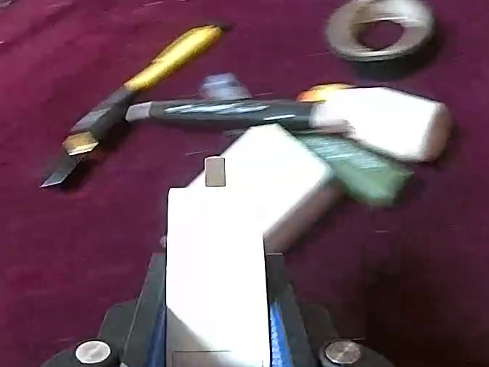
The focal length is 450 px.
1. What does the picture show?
A robot gripper is over a dark maroon cloth scattered with a yellow-and-black cutter, a tape roll, a black-and-white tool and other small items.
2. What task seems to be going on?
Handling a white block-shaped object
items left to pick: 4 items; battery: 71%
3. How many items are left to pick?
4 items
4. What's the camera's distance to the object at pixel 230,112?
23.2 cm.
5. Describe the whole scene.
A gripper reaches in from the bottom edge, with a white block-shaped object between its fingers. Beyond it, on dark maroon cloth, lie a white box-like item, a green item, a black-and-white tool, a yellow-and-black cutter and a roll of tape. The image is somewhat blurry.
6. For a two-finger grasp, how wide is the object at pixel 391,122?
2.9 cm.
7. What's the range from the camera to the green case at pixel 365,165?
18.9 cm.
